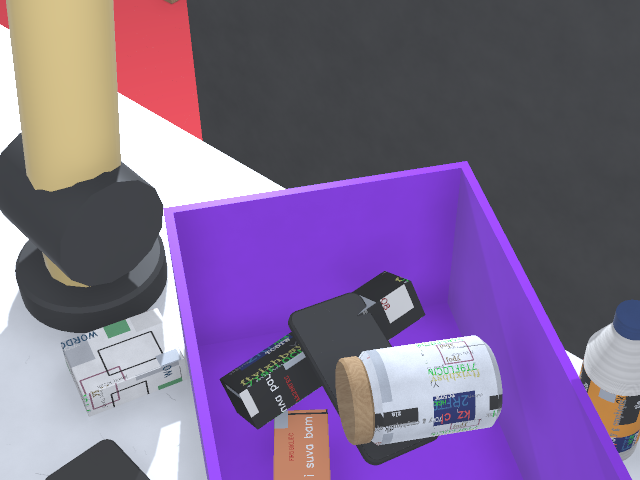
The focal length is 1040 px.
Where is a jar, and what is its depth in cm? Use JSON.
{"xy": [418, 391], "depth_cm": 75.3}
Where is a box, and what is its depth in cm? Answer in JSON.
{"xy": [124, 361], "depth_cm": 91.4}
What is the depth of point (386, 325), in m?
0.881
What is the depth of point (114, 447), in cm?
87.4
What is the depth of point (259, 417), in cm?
83.9
